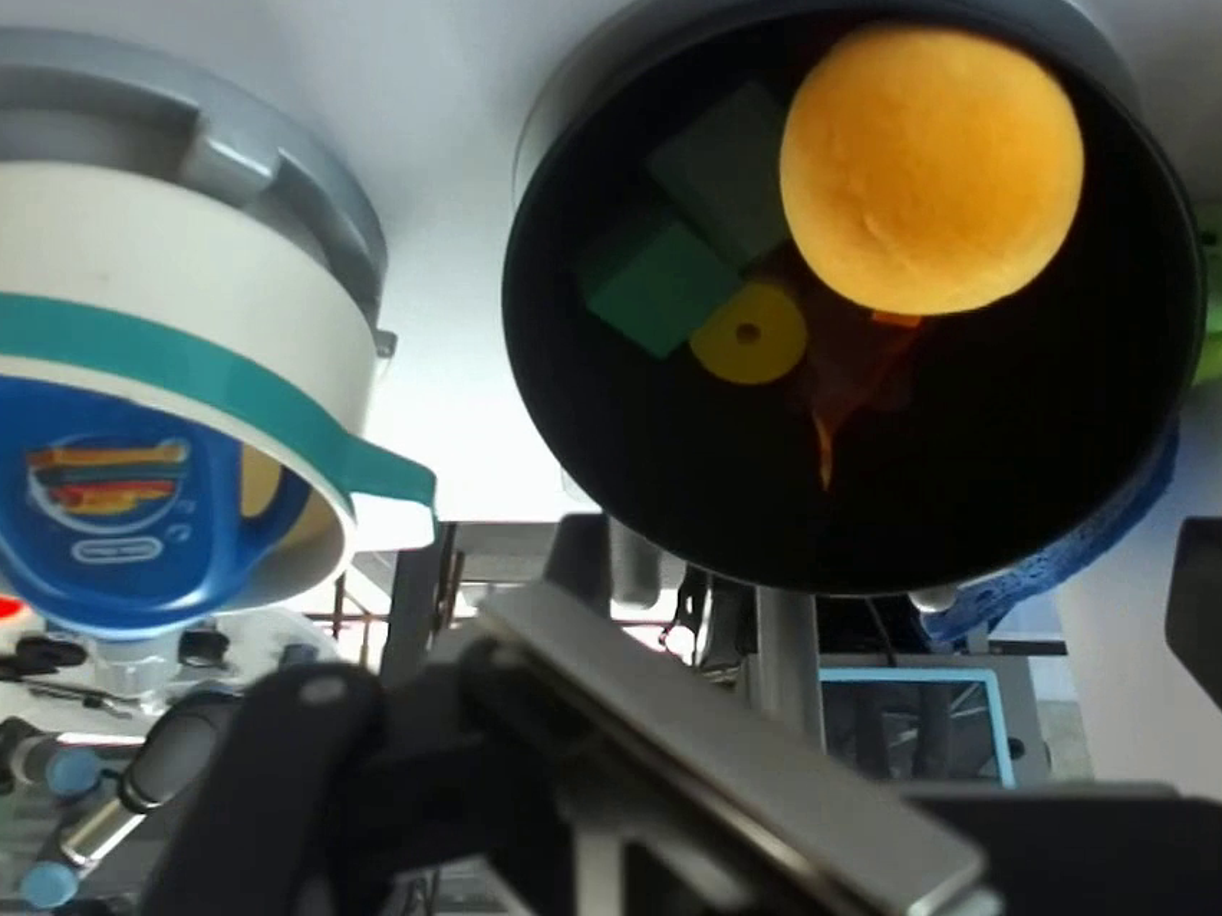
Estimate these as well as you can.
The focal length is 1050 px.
the orange ball physical width = 61 millimetres
the orange ball vs the yellow disc @ <745, 343> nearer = The orange ball
